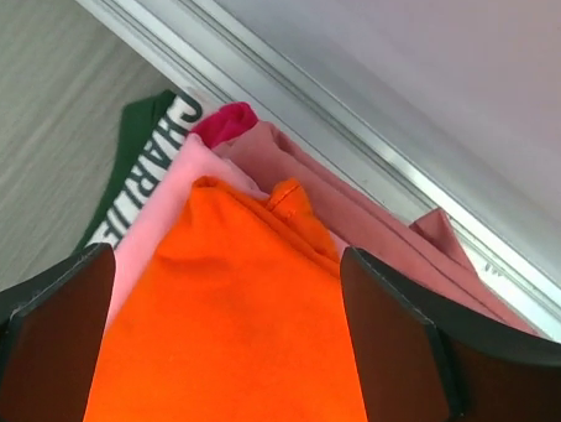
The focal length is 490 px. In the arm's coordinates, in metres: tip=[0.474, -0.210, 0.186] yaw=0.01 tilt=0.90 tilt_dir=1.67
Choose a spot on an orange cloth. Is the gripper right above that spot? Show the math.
Orange cloth: pixel (226, 389)
Going straight down, the gripper lands at: (240, 246)
Offset right in the picture ≈ -0.007 m
Offset up in the picture ≈ -0.063 m
Picture right, in the arm's axes = (cos(yaw), sin(yaw)) = (cos(0.01), sin(0.01)) = (1.000, 0.010)
Picture up, in the arm's axes = (-sin(yaw), cos(yaw)) = (-0.010, 1.000)
Move = offset right × picture right + offset up × picture up = -0.007 × (1.000, 0.010) + (-0.063) × (-0.010, 1.000) = (-0.006, -0.063) m
New position = tip + move = (0.474, -0.210) + (-0.006, -0.063) = (0.468, -0.273) m
Distance to move = √((-0.006)² + (-0.063)²) = 0.063 m
Lined up (within 0.02 m)? 0.063 ≥ 0.02, so no
